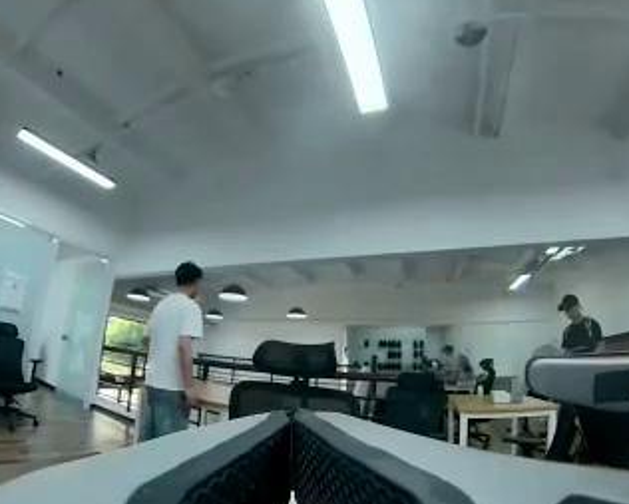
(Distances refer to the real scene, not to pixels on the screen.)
How far do you reckon pixel <116, 427> is from pixel <142, 273>?
About 2.20 m.
Of pixel <142, 273> and pixel <428, 120>, which sits deeper in the scene?
Pixel <142, 273>.
Given 5 m, is pixel <60, 80> nearer the camera than that?
Yep.
Which has more distance from the camera: pixel <333, 100> or pixel <188, 166>?
Pixel <188, 166>.
Please report the distance between the lens and pixel <116, 427>.
About 3.05 m.
